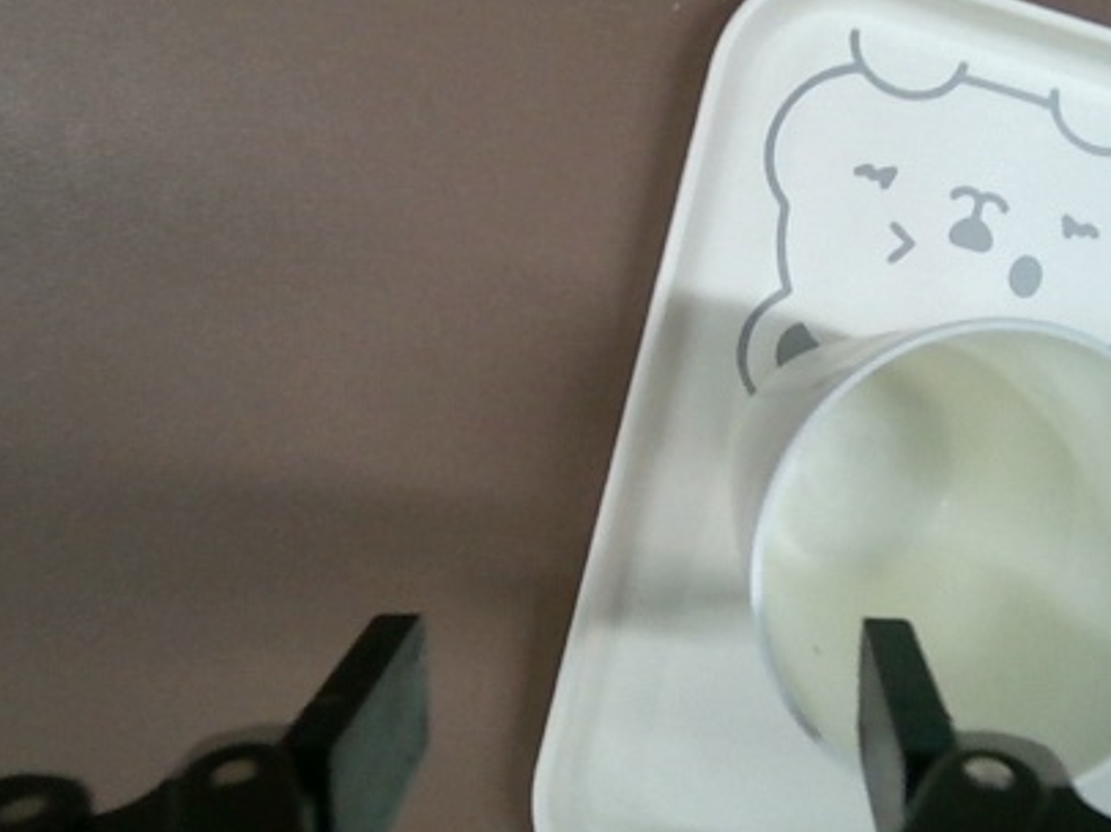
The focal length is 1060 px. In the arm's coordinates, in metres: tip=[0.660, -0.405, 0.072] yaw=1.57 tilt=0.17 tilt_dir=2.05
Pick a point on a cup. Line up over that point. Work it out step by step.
Cup: at (986, 480)
Spot straight below the gripper: (613, 580)
Error right in the picture ≈ 0.084 m
Error up in the picture ≈ 0.020 m
Picture right, in the arm's axes = (cos(yaw), sin(yaw)) = (cos(1.57), sin(1.57)) = (0.001, 1.000)
Picture up, in the arm's axes = (-sin(yaw), cos(yaw)) = (-1.000, 0.001)
Move = error right × picture right + error up × picture up = 0.084 × (0.001, 1.000) + 0.020 × (-1.000, 0.001) = (-0.020, 0.084) m
New position = tip + move = (0.660, -0.405) + (-0.020, 0.084) = (0.640, -0.321) m
Length of the move = √((-0.020)² + 0.084²) = 0.086 m
Lined up before moving (within 0.02 m)? 0.086 ≥ 0.02, so no
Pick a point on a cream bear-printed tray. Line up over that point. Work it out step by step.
Cream bear-printed tray: at (926, 149)
Spot straight below the gripper: (613, 580)
Error right in the picture ≈ 0.074 m
Error up in the picture ≈ 0.095 m
Picture right, in the arm's axes = (cos(yaw), sin(yaw)) = (cos(1.57), sin(1.57)) = (0.001, 1.000)
Picture up, in the arm's axes = (-sin(yaw), cos(yaw)) = (-1.000, 0.001)
Move = error right × picture right + error up × picture up = 0.074 × (0.001, 1.000) + 0.095 × (-1.000, 0.001) = (-0.095, 0.074) m
New position = tip + move = (0.660, -0.405) + (-0.095, 0.074) = (0.565, -0.331) m
Length of the move = √((-0.095)² + 0.074²) = 0.120 m
Lined up before moving (within 0.02 m)? 0.120 ≥ 0.02, so no
